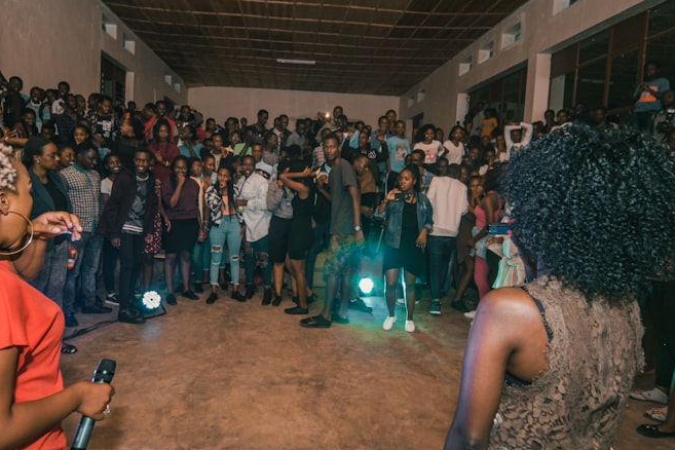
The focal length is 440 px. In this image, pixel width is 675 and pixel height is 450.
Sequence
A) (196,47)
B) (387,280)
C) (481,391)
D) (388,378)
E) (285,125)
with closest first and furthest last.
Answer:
1. (481,391)
2. (388,378)
3. (387,280)
4. (285,125)
5. (196,47)

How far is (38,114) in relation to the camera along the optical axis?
736 centimetres

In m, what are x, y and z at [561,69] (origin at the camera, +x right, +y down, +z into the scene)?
(4.94, -3.52, 10.29)

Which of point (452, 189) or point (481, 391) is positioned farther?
point (452, 189)

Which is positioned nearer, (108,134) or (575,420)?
(575,420)

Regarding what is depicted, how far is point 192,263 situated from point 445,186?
12.1ft

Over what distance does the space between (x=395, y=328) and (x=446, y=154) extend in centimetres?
537

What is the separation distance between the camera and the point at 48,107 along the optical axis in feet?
24.7

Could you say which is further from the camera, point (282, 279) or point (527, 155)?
point (282, 279)

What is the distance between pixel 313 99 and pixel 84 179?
57.0ft

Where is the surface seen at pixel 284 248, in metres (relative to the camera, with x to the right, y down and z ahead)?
(-0.71, 0.28, 5.65)

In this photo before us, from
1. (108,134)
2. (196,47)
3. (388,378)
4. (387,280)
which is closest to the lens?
(388,378)

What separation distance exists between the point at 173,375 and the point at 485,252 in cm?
413

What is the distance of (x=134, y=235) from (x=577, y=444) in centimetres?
476

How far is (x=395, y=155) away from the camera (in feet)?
31.3

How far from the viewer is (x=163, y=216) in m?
5.53

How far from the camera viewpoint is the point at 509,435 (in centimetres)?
128

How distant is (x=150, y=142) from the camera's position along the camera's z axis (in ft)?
23.3

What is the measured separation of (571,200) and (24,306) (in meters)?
1.43

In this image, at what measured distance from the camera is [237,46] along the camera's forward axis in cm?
1411

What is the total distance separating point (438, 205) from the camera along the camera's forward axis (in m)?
5.83

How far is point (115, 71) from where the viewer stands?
12.3 m

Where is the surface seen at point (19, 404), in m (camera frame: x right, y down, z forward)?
(-0.76, 0.43, 1.01)
